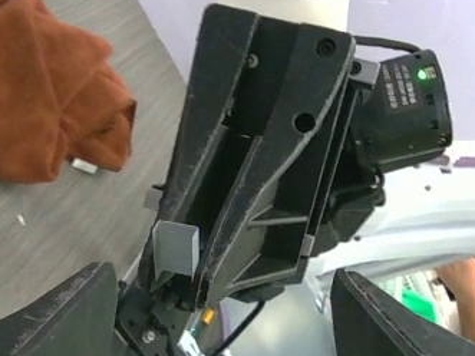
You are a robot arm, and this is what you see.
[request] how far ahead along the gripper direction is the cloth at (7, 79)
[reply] approx. 9 inches
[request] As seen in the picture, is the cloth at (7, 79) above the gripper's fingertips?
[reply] yes
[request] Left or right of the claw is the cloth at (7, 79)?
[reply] left
